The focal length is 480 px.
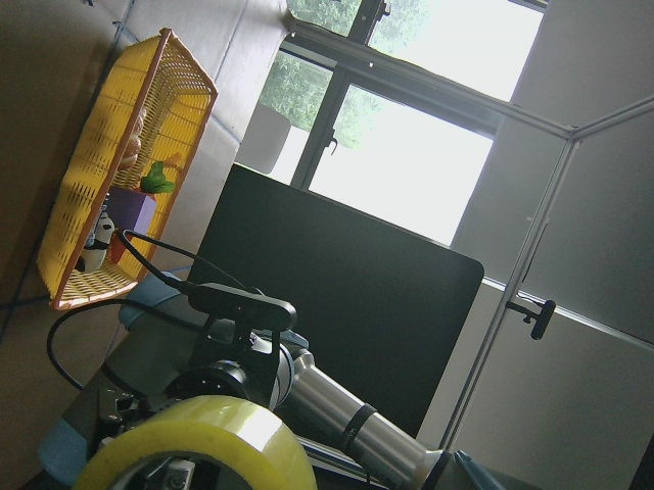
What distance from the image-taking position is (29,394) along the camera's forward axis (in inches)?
30.06

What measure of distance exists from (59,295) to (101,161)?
0.593 feet

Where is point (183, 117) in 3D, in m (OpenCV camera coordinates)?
(-0.260, -0.235, 0.858)

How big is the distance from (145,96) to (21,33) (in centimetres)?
15.5

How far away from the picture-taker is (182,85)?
2.696ft

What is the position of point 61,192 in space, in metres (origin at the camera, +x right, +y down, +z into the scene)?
(-0.350, -0.073, 0.625)

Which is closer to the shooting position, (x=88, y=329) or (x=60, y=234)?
(x=60, y=234)

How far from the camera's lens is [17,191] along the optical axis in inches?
21.81

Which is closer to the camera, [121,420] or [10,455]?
[121,420]

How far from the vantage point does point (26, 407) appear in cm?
77.0

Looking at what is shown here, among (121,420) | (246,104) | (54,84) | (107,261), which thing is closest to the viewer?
(121,420)

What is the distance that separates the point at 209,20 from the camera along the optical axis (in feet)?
2.90

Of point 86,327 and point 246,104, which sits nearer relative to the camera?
point 86,327

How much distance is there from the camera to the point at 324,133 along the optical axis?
2898mm

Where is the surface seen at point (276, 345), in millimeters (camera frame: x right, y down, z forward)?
(-40, 76, 371)

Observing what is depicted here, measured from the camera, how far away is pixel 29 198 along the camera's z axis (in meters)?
0.58

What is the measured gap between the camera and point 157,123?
0.82 metres

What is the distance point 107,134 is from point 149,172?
0.687ft

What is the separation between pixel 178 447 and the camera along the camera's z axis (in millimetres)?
215

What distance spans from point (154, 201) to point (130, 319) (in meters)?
0.34

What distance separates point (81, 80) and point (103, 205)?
164 millimetres

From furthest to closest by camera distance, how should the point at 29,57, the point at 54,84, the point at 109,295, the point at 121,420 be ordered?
the point at 109,295
the point at 54,84
the point at 29,57
the point at 121,420

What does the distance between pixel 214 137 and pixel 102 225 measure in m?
0.56
